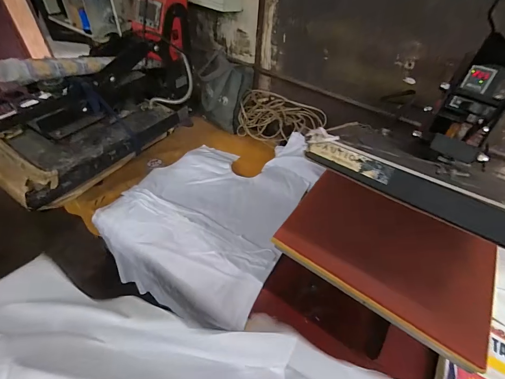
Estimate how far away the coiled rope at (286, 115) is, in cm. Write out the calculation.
Edges: (239, 104), (324, 126)
Actual span ≈ 37.6 cm
Apparent span = √((324 − 239)² + (126 − 104)²) = 88 px
Focal length ≈ 270 px
Depth = focal length × actual span / apparent span = 270 × 37.6 / 88 = 115.4 cm
